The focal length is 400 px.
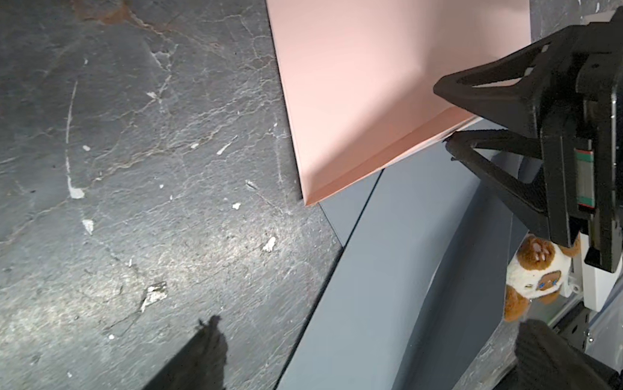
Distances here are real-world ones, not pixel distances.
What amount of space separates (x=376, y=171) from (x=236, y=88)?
88 millimetres

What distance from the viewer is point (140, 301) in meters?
0.18

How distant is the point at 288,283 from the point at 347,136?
0.08 m

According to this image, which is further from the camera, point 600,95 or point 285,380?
point 285,380

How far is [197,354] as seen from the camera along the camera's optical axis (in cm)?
9.4

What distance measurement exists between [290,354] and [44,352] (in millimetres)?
109

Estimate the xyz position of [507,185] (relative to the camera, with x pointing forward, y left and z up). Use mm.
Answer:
(199, -102, 5)

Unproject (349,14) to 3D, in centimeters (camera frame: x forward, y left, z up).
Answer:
(19.7, -2.0, 8.7)

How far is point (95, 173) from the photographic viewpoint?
16.0 cm

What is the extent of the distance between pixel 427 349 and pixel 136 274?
202 mm

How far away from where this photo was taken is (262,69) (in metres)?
0.18

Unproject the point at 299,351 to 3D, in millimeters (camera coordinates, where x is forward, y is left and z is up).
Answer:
(237, 4, -77)

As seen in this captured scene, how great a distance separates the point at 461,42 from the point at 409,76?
0.179ft

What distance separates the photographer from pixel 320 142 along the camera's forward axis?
20.8 cm

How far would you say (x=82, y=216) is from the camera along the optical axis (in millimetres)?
162

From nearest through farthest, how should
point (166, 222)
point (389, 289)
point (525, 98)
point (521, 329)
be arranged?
point (521, 329) → point (525, 98) → point (166, 222) → point (389, 289)

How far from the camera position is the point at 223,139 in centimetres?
18.1

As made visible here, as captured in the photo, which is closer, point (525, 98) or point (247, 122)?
point (525, 98)

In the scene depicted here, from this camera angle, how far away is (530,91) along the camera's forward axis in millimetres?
150

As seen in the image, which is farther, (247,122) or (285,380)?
(285,380)

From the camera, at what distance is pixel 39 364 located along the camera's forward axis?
16.9cm

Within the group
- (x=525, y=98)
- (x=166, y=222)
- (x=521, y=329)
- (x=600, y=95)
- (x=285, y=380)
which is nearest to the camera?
(x=521, y=329)

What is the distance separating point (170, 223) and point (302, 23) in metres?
0.10
